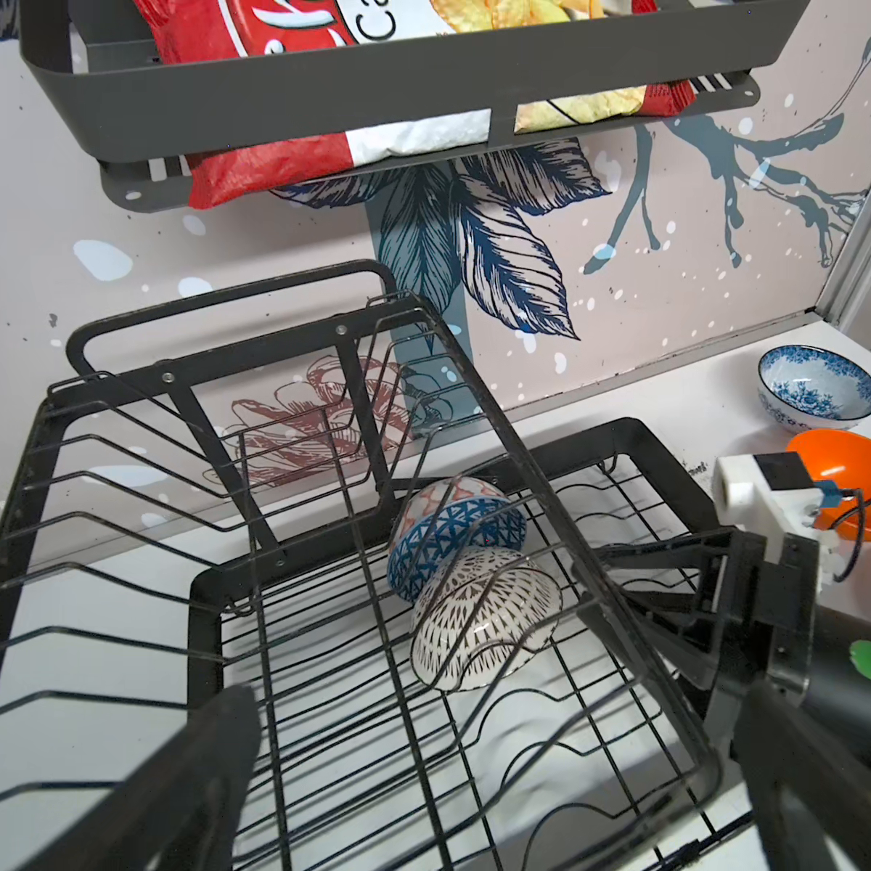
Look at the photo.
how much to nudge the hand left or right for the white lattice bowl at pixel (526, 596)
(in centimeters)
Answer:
2.4 cm right
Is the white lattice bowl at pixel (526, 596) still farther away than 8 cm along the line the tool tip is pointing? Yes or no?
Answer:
Yes
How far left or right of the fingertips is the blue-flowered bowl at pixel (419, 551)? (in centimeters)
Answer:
5.1 cm left
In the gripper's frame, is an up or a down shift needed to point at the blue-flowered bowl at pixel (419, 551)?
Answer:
Down
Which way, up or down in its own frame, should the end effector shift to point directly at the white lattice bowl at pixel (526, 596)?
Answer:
Down
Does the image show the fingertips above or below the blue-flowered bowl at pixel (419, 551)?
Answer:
Below
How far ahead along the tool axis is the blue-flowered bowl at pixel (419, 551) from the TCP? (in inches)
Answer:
Roughly 8.3 in
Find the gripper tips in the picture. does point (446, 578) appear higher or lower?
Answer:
Higher
